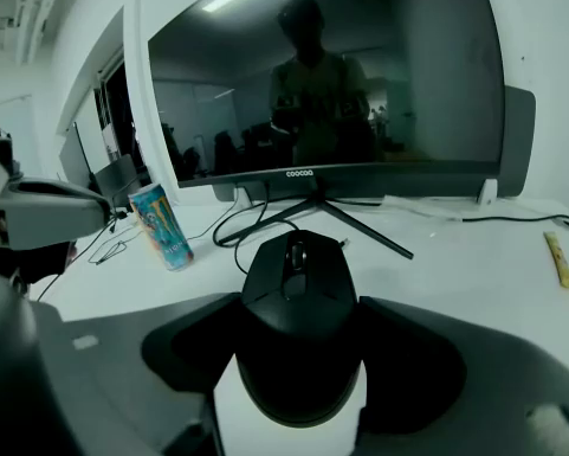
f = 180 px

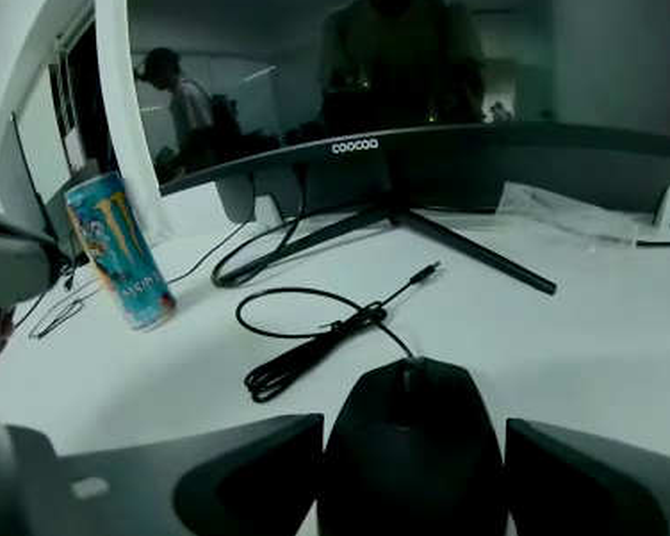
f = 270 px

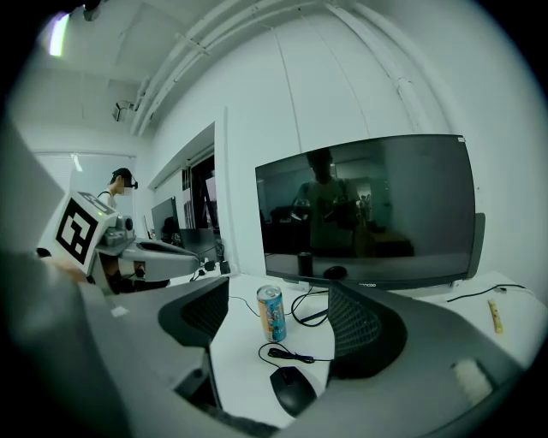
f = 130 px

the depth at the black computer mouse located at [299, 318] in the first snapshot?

91 millimetres.

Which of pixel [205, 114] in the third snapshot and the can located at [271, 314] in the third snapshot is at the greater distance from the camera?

Pixel [205, 114] in the third snapshot.

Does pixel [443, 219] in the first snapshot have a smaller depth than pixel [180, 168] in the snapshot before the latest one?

Yes.

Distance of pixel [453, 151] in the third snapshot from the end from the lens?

161 millimetres.

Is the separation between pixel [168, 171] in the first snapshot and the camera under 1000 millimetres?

Yes.

